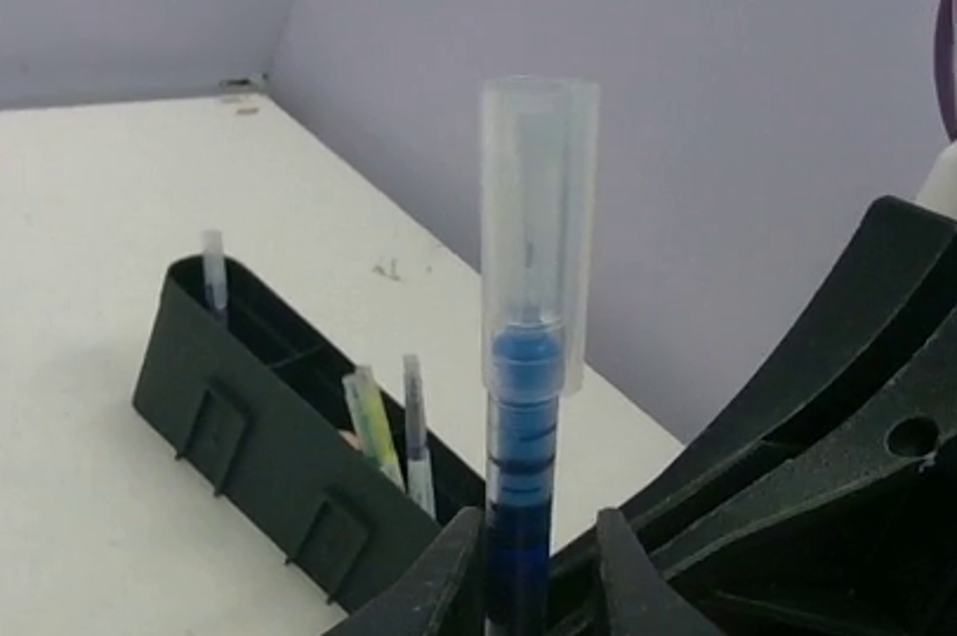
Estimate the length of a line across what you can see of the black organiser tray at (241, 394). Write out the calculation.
Actual size: about 10.5 cm
Edges: (227, 495), (348, 360)
Size in pixels = sqrt((348 - 227)^2 + (495 - 360)^2) = 181 px
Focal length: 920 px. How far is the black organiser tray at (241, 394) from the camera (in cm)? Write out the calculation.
Distance = focal length * actual size / size in pixels = 920 * 10.5 / 181 = 53.4 cm
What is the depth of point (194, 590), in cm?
48.1
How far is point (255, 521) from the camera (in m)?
0.527
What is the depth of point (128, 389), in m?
0.554
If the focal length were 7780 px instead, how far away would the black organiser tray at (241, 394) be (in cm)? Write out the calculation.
Distance = focal length * actual size / size in pixels = 7780 * 10.5 / 181 = 451.3 cm
